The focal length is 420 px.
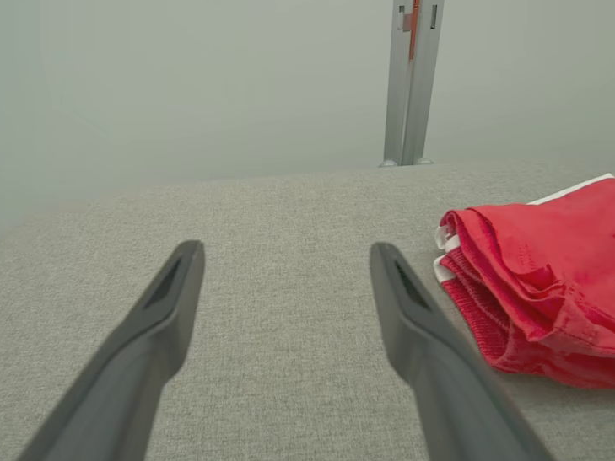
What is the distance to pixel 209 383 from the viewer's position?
0.238 meters

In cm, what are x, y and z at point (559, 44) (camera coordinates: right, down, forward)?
(41.8, -31.0, 70.4)

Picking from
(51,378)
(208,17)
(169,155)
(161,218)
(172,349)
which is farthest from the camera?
(169,155)

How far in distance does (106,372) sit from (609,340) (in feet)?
0.714

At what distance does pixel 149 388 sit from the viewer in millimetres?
68

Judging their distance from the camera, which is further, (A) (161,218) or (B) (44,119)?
(B) (44,119)

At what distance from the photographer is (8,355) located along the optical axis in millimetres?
264

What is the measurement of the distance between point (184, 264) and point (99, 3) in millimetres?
700

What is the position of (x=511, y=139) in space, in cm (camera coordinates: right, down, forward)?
(38.0, -17.1, 79.4)

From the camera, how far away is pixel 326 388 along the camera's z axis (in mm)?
234

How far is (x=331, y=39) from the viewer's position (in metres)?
0.674

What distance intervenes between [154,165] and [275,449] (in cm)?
66.6

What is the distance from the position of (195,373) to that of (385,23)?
627 mm

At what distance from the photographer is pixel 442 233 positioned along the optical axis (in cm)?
31.1

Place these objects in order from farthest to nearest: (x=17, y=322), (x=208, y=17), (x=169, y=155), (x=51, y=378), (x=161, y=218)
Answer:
(x=169, y=155) → (x=208, y=17) → (x=161, y=218) → (x=17, y=322) → (x=51, y=378)

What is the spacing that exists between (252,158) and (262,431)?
0.618 metres

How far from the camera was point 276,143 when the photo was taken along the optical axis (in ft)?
2.506

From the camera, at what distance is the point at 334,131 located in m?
0.761

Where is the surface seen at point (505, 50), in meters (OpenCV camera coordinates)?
(0.330, -0.300, 0.705)

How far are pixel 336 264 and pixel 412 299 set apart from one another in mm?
230

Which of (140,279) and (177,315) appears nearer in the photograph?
(177,315)

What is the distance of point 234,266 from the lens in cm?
32.5

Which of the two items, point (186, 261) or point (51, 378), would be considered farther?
point (51, 378)
